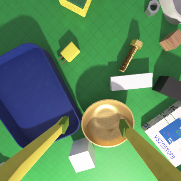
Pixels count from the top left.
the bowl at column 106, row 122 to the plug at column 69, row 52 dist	222 mm.
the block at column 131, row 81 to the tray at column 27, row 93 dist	291 mm.
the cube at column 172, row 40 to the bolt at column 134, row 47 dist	82 mm.
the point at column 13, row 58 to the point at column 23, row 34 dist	68 mm.
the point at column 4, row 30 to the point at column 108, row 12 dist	269 mm.
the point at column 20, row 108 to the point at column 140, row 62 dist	367 mm.
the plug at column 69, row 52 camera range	226 mm.
